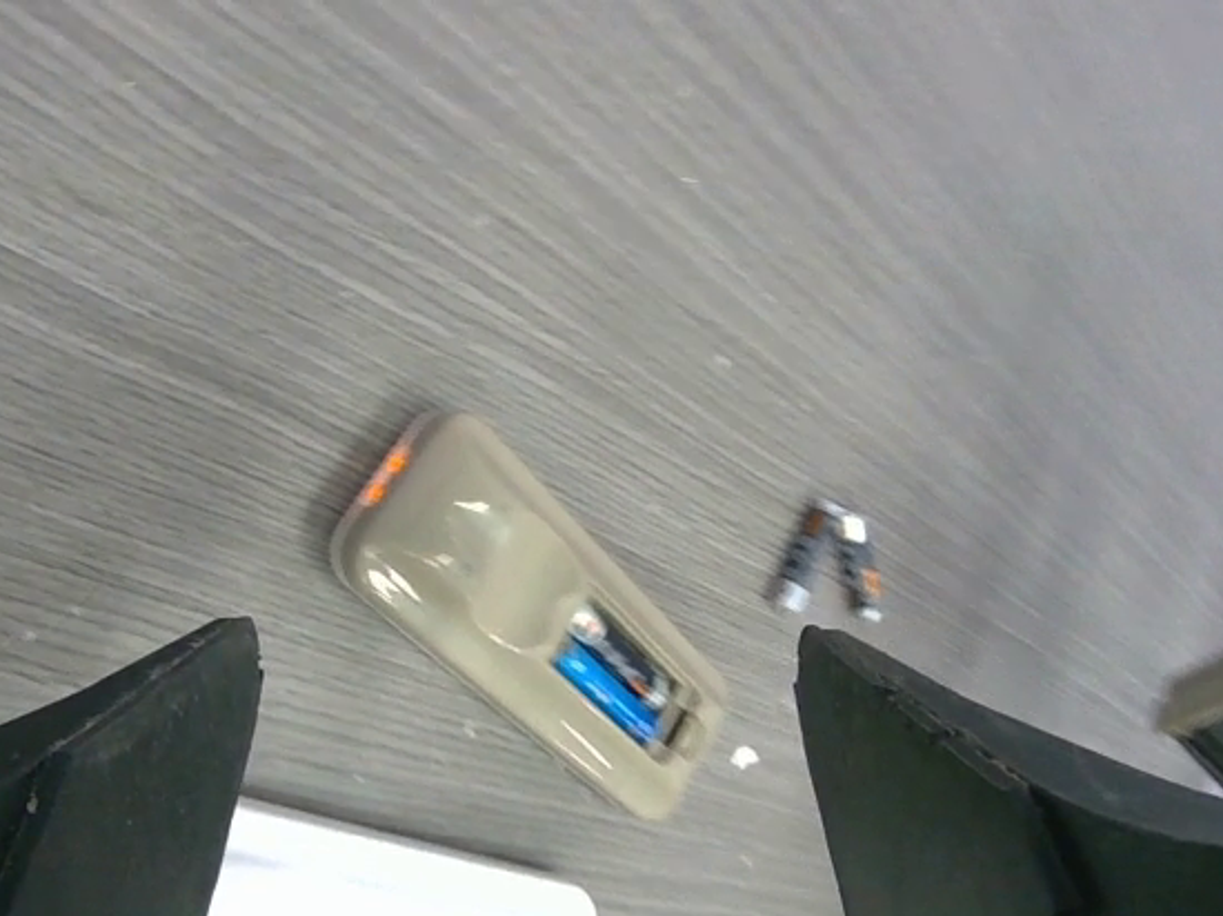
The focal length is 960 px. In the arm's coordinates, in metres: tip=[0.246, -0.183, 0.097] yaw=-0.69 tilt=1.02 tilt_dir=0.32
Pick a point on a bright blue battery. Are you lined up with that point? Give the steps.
Bright blue battery: pixel (579, 665)
Going straight down, the gripper lands at: (279, 599)
Error right in the picture ≈ 0.070 m
Error up in the picture ≈ -0.021 m
Picture right, in the arm's axes = (cos(yaw), sin(yaw)) = (cos(-0.69), sin(-0.69)) = (0.771, -0.637)
Picture up, in the arm's axes = (-sin(yaw), cos(yaw)) = (0.637, 0.771)
Move = error right · picture right + error up · picture up = 0.070 · (0.771, -0.637) + (-0.021) · (0.637, 0.771) = (0.041, -0.061) m
New position = tip + move = (0.246, -0.183) + (0.041, -0.061) = (0.287, -0.244) m
Length of the move = √(0.041² + (-0.061)²) = 0.073 m
Lined up (within 0.02 m)? 0.073 ≥ 0.02, so no
